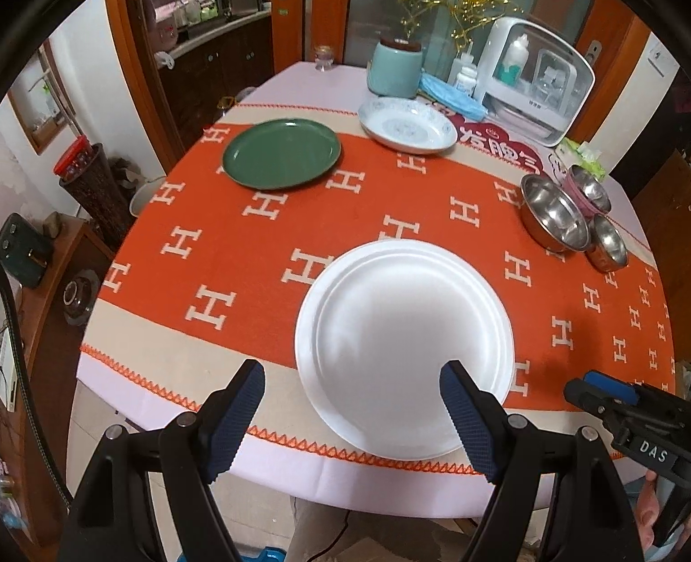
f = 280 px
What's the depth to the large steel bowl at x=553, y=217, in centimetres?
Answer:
37.2
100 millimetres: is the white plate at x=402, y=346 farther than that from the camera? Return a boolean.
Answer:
true
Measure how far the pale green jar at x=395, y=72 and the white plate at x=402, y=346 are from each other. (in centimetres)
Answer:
53.2
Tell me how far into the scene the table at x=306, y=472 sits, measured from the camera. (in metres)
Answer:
0.207
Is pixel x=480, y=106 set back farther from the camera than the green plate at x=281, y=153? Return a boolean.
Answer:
true
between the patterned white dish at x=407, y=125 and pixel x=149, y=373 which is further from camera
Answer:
patterned white dish at x=407, y=125
